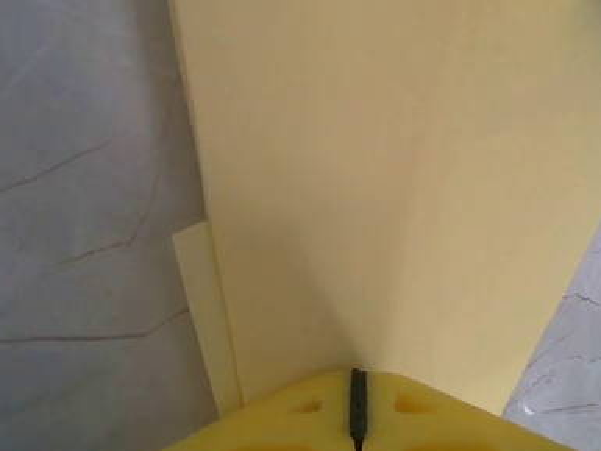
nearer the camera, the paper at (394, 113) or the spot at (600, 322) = The paper at (394, 113)
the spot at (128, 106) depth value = 7 cm
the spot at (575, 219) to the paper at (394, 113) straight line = 5 cm
